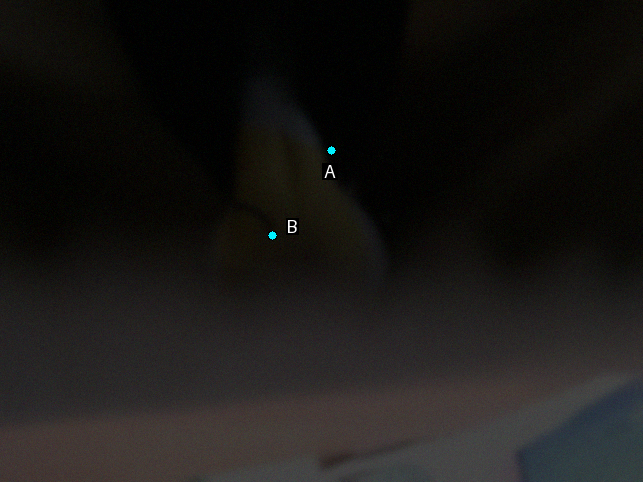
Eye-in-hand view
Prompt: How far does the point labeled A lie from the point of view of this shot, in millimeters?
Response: Approx. 64 mm.

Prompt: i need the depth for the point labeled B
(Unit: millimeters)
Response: Approx. 68 mm.

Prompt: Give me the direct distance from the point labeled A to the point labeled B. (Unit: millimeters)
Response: Approx. 17 mm.

